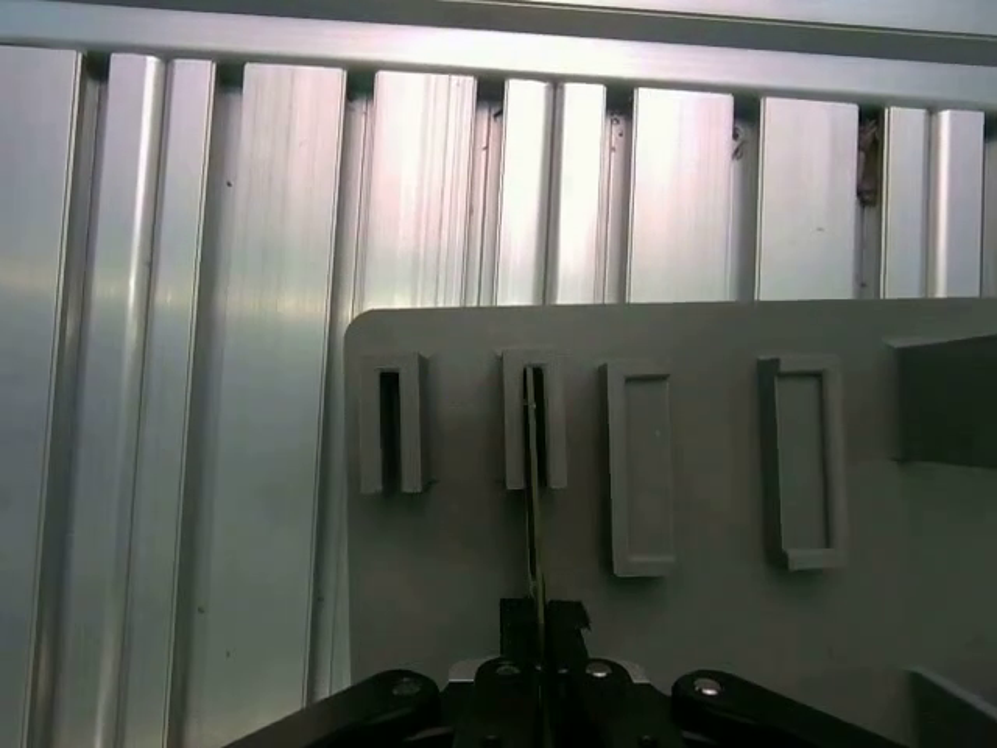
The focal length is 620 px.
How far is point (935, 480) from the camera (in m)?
0.18
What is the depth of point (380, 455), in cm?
15.4
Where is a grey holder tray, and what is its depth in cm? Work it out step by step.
Pixel: (745, 522)
Endpoints: (671, 306), (671, 683)
Apparent span = 683 - 306 = 377 px
Real span ~ 10.8 cm
Distance = focal length * real span / apparent span = 620 * 10.8 / 377 = 17.8 cm
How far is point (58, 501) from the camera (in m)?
0.18
